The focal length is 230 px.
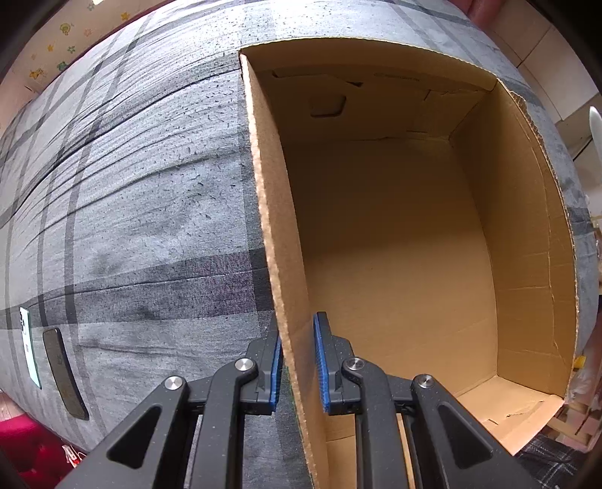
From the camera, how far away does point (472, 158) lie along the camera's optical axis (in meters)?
0.17

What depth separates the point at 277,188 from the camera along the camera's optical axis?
0.10 meters

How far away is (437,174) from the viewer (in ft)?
0.64

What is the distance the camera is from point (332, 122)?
171mm

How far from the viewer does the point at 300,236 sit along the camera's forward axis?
191mm

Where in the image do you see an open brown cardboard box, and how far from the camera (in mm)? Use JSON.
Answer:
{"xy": [395, 245], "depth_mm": 188}

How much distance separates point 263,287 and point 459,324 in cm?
19.0

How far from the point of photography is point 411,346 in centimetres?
17.8

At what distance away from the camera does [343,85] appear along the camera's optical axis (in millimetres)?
130

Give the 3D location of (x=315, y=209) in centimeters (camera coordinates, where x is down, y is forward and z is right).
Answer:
(-4.2, 19.3, 1.5)

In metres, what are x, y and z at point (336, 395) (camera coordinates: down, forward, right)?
(0.045, 0.067, 0.013)

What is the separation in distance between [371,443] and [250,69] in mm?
170

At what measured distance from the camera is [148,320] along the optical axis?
0.19m

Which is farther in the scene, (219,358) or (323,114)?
(219,358)

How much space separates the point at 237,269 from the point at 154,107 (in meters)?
0.27

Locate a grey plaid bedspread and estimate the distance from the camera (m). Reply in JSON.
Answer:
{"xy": [132, 207], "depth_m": 0.210}

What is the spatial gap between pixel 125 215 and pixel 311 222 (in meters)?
0.21

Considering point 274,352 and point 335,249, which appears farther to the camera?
point 335,249

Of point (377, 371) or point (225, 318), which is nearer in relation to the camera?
point (377, 371)
